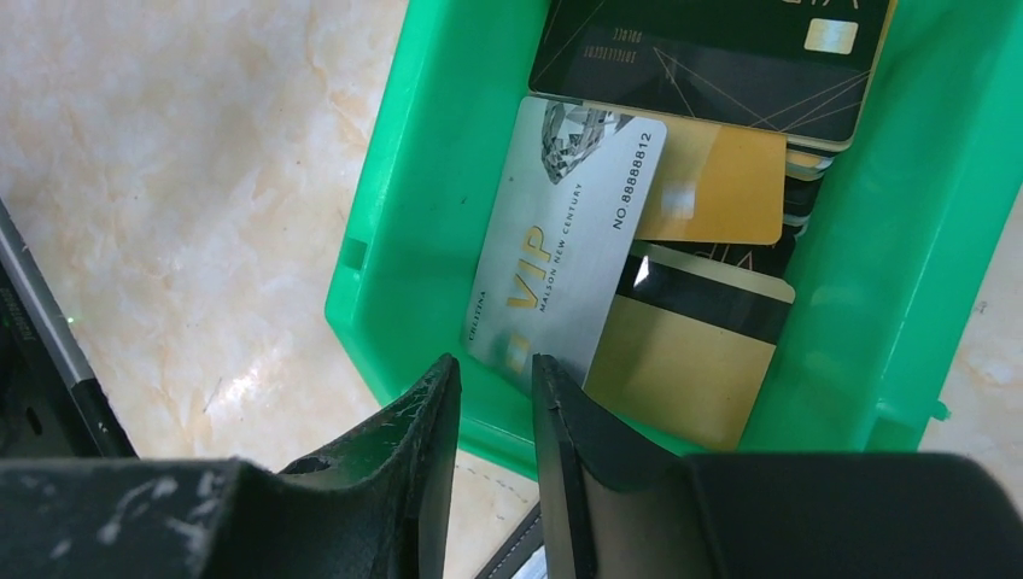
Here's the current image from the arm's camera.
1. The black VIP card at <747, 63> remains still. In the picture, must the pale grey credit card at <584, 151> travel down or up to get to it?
up
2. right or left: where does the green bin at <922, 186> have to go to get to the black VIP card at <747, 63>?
left
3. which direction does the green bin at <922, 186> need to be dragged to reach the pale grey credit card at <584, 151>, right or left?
left
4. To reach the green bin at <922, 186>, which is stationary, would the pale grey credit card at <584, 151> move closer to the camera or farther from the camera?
closer
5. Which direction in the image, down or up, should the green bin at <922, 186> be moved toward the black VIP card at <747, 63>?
up
